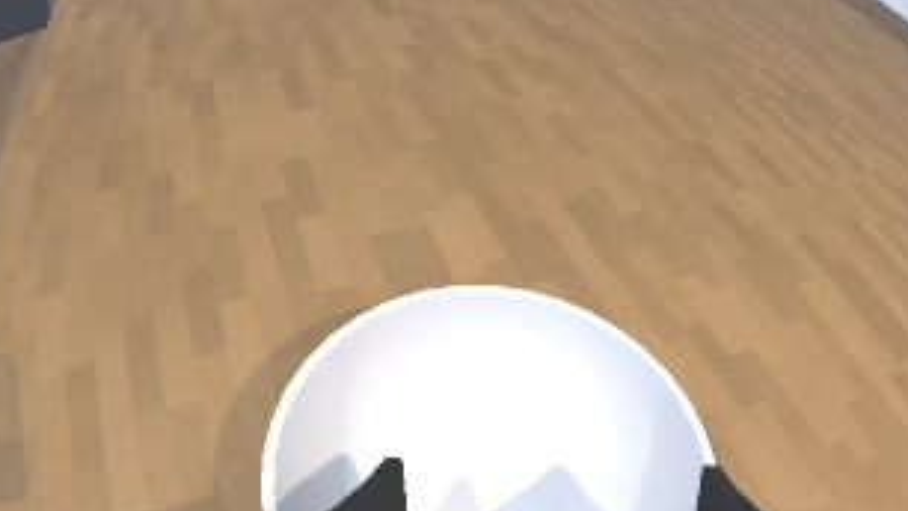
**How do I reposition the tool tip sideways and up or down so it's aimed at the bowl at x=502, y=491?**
left: 1.4 cm; down: 1.5 cm

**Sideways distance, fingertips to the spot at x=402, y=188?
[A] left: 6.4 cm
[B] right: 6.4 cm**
A

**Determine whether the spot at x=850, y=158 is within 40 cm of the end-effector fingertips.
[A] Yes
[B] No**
A

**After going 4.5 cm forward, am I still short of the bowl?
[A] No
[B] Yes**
A

